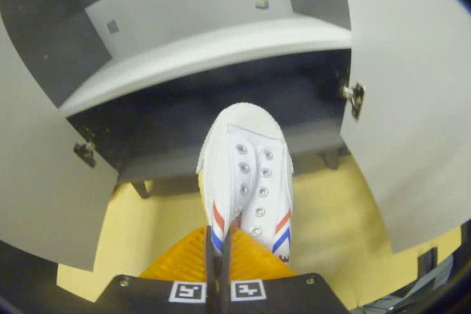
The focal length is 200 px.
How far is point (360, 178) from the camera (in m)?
0.391
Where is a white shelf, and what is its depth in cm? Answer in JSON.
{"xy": [200, 55], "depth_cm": 24.5}
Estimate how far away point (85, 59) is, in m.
0.352
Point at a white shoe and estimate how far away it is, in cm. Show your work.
Position in the image: (251, 165)
Edge pixels: (199, 183), (293, 183)
Apparent span = 293 − 199 = 94 px
True span ≈ 7.1 cm
Distance = focal length × true span ÷ apparent span = 200 × 7.1 ÷ 94 = 15.1 cm
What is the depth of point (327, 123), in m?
0.385
